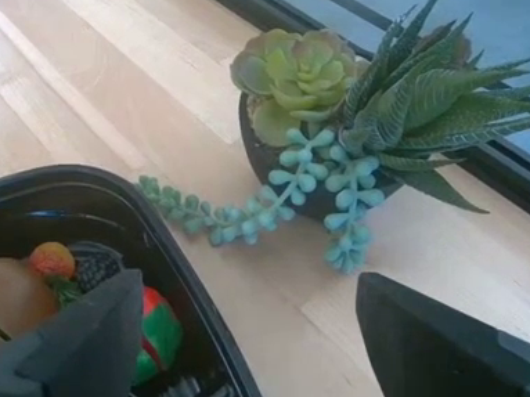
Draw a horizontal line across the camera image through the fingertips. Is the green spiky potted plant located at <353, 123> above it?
yes
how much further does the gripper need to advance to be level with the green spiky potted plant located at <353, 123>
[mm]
approximately 106 mm
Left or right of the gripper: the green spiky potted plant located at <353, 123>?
right
